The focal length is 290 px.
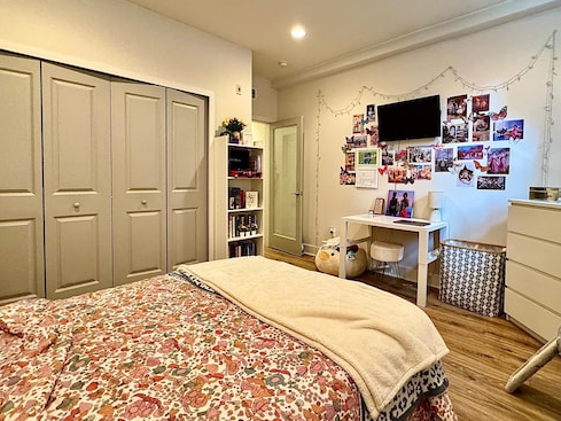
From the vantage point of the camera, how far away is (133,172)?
9.36ft

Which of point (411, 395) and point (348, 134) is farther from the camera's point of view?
point (348, 134)

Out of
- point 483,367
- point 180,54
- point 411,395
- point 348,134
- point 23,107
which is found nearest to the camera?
point 411,395

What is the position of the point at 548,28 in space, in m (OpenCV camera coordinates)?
(2.31, -1.57, 2.13)

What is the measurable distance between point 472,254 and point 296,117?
305 cm

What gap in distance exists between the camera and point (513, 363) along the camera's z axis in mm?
1847

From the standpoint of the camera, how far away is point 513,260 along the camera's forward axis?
2276 millimetres

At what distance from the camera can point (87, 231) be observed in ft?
8.79

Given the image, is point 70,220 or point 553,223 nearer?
point 553,223

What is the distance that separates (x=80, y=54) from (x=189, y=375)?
2.71 metres

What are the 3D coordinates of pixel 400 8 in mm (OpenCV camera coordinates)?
(1110, -1856, 2422)

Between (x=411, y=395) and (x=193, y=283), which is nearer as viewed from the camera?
(x=411, y=395)

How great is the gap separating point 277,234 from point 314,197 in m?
1.06

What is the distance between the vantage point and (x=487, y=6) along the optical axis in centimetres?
230

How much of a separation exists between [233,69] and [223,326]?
2.98 metres

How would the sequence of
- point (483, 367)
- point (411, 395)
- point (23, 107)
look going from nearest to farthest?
point (411, 395) < point (483, 367) < point (23, 107)

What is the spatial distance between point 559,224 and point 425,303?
4.24 feet

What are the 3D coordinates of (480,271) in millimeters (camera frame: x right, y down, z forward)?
(1822, 545, 2498)

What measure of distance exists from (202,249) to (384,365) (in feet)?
8.60

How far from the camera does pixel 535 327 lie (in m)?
2.05

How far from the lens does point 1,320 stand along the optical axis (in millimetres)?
1336

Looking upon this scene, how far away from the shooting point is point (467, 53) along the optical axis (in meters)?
2.63

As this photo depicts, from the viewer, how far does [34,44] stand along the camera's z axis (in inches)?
92.3
